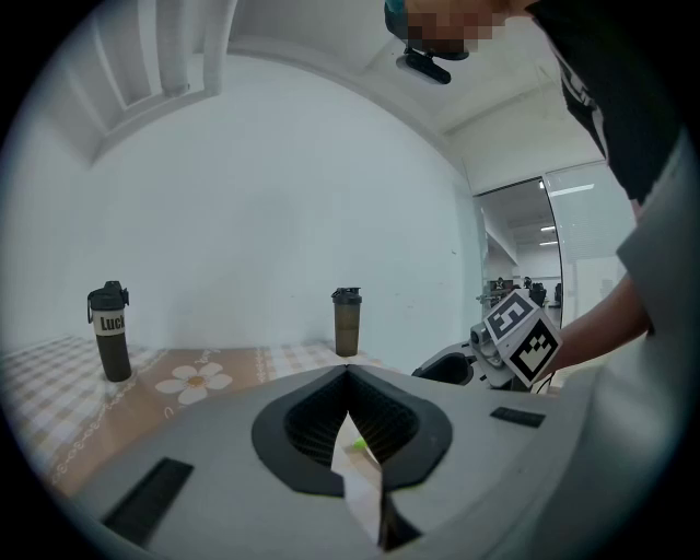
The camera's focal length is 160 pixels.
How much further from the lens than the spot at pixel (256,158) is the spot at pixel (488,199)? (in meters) Roughly 1.28m.
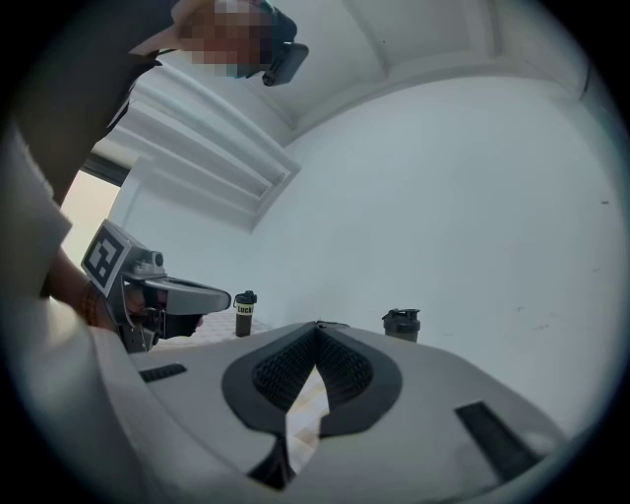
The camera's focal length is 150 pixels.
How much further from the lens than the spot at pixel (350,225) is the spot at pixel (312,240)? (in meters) Roughly 0.12m.
